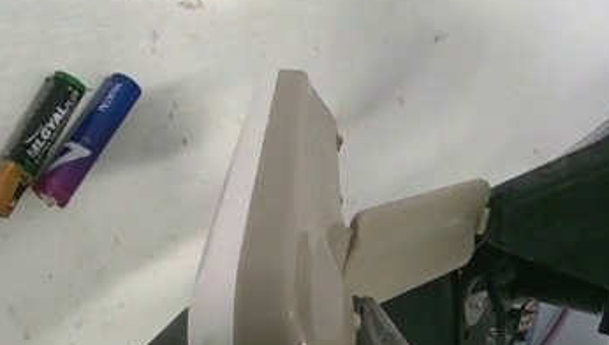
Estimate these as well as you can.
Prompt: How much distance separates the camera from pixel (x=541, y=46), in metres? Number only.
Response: 0.509

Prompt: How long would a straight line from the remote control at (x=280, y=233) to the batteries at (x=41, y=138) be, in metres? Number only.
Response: 0.116

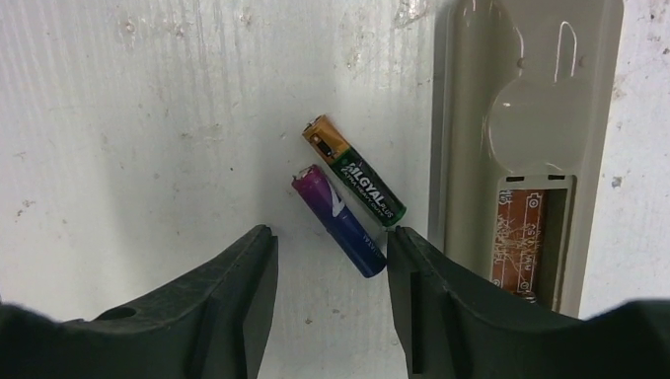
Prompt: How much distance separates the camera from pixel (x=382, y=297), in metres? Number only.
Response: 0.160

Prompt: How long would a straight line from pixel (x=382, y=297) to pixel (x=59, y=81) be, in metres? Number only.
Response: 0.131

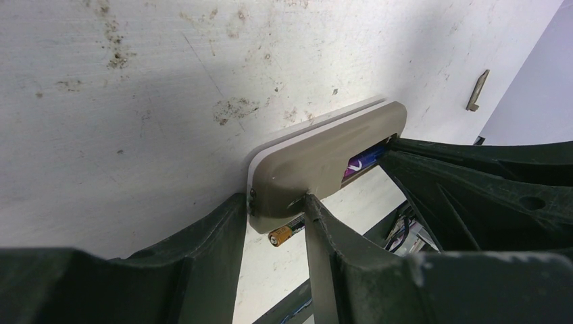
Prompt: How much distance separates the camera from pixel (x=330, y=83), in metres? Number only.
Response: 0.151

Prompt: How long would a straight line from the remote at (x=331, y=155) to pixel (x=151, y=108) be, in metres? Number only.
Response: 0.091

